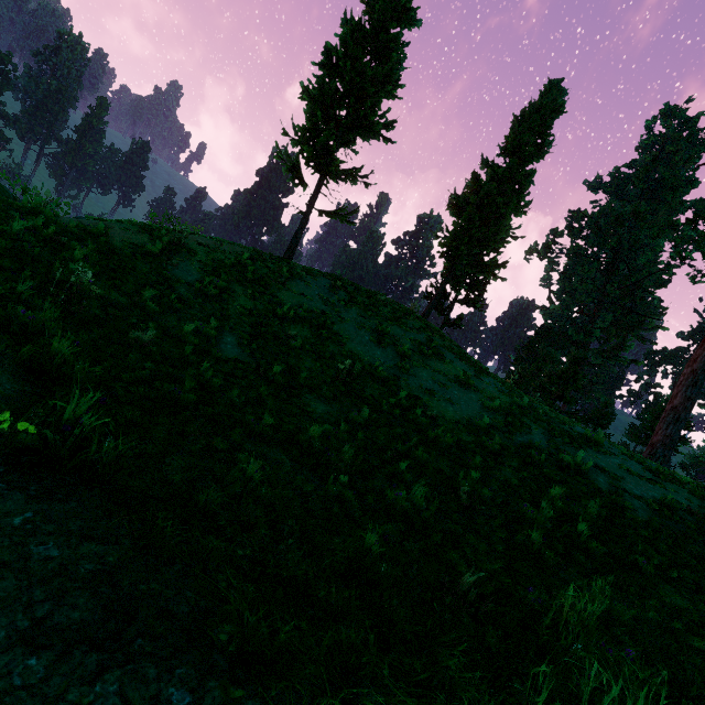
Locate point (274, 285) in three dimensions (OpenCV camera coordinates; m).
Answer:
(-2.94, -2.53, 13.37)

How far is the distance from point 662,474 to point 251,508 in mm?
14100

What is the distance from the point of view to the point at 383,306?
16.3 m

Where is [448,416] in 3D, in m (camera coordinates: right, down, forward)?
(2.77, 1.85, 10.14)

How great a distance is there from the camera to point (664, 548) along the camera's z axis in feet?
20.6

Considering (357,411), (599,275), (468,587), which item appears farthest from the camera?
(599,275)

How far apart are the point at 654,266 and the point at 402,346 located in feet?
223

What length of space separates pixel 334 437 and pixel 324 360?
468 cm

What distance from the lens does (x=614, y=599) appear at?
3928 millimetres

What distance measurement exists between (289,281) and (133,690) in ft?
44.8

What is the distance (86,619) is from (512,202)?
2308 cm

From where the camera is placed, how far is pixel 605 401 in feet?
79.0

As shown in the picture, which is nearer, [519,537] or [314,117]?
[519,537]

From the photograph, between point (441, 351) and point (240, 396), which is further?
point (441, 351)

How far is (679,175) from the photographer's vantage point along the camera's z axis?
172ft

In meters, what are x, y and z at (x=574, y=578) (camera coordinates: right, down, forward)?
(2.65, 2.70, 4.21)

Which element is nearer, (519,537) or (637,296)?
(519,537)

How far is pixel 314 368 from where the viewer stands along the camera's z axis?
1020 centimetres

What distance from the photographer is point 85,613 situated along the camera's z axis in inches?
55.3

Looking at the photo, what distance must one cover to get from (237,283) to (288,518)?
10753 mm

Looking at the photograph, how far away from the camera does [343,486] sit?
397 cm

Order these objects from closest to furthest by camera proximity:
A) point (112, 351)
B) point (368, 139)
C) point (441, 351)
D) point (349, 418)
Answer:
point (112, 351) → point (349, 418) → point (441, 351) → point (368, 139)

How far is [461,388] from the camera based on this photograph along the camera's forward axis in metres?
12.6
